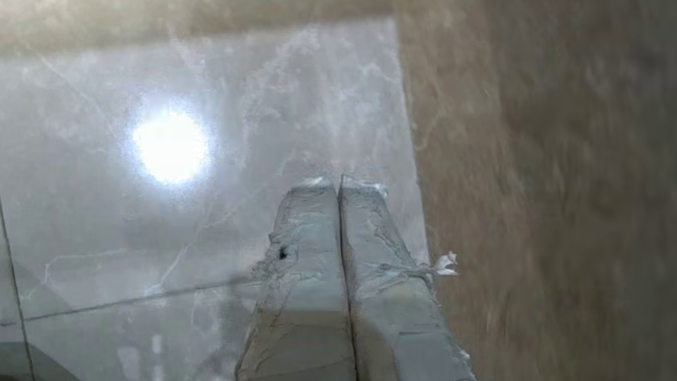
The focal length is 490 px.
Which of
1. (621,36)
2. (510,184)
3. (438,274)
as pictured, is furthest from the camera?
(438,274)

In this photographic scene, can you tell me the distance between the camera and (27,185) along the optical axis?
1.865ft

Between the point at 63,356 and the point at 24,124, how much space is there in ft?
0.971

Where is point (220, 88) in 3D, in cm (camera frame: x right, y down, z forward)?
(-15.5, -13.3, 63.2)

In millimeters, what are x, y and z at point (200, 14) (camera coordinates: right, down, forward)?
(-179, -228, 628)

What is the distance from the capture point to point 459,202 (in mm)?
605

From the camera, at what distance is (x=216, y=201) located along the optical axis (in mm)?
627

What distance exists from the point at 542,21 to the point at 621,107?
0.105 metres

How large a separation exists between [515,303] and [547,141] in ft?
0.612

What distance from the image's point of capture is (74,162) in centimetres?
58.3

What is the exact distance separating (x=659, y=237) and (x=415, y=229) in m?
0.368

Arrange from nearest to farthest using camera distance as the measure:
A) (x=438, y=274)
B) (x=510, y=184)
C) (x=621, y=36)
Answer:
(x=621, y=36), (x=510, y=184), (x=438, y=274)

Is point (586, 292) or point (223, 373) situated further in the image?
point (223, 373)

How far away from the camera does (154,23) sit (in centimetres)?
61.2

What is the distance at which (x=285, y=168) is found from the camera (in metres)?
0.651

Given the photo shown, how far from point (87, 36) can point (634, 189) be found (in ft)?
1.971

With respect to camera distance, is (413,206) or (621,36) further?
(413,206)

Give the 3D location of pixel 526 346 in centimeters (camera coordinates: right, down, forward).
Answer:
(19.9, 16.6, 52.4)

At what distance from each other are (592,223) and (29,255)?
0.612m

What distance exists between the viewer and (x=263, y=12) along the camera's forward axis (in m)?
0.649

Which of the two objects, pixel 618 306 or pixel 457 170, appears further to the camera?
pixel 457 170

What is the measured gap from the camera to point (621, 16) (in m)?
0.350

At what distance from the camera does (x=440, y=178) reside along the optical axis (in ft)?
2.099
